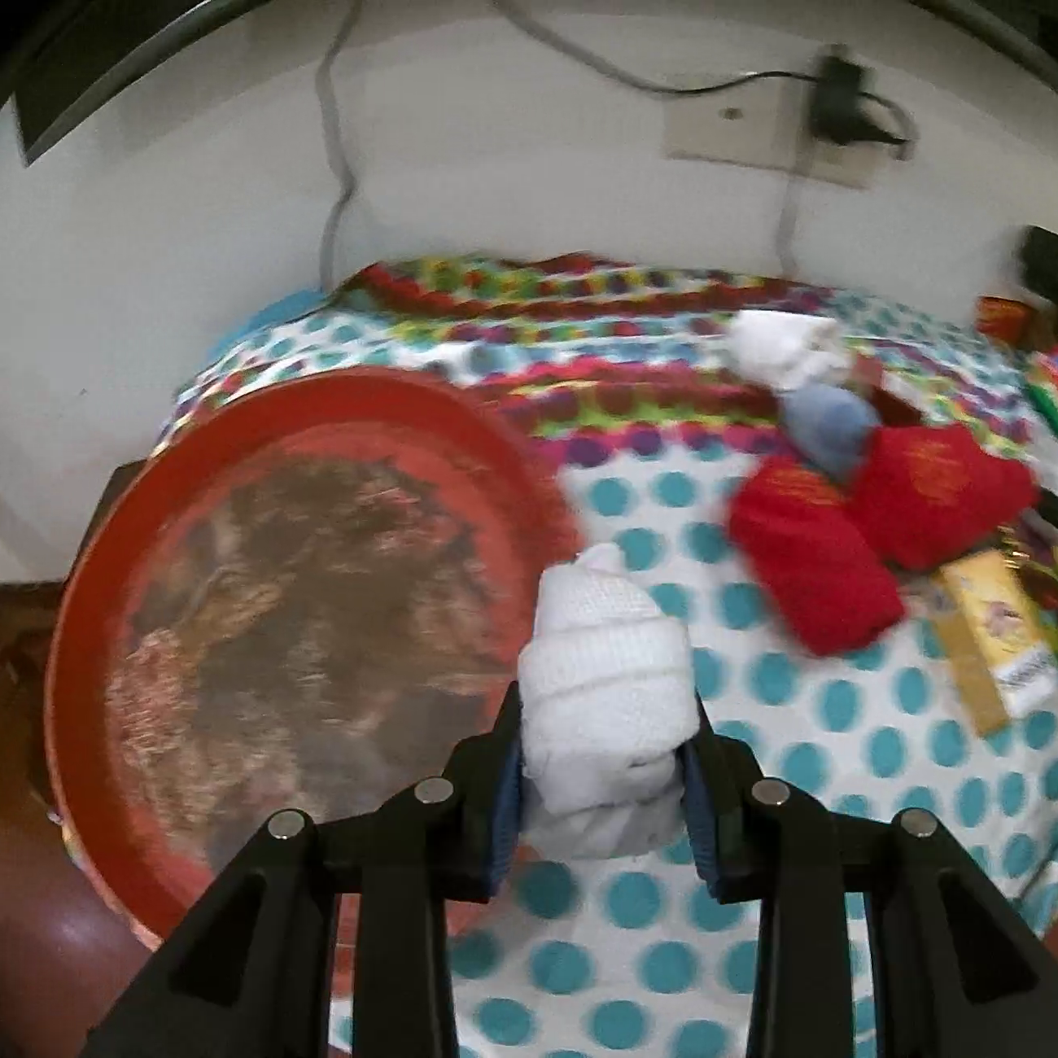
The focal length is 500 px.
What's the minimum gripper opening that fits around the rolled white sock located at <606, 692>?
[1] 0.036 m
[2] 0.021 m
1
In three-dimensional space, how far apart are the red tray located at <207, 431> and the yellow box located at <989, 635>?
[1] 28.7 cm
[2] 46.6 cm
2
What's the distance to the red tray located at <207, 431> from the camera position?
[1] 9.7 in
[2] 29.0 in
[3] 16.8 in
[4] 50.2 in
1
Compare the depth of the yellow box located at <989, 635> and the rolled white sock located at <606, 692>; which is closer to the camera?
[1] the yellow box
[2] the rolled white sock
2
